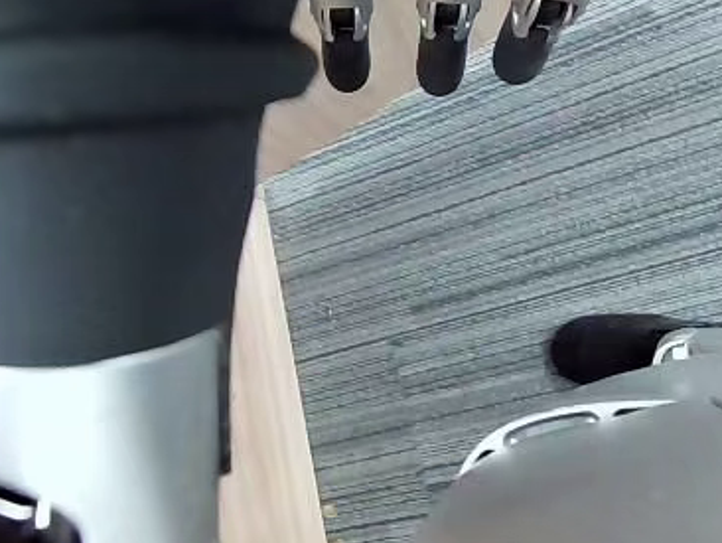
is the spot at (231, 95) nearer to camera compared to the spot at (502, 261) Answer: Yes
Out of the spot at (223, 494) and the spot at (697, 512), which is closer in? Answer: The spot at (697, 512) is nearer the lens.
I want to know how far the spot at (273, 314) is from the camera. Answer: Estimated at 0.659 metres.
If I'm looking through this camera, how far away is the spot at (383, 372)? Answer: 0.631 metres.
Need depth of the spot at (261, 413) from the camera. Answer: It's 0.612 metres away.
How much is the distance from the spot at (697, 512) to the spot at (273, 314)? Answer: About 0.593 metres.
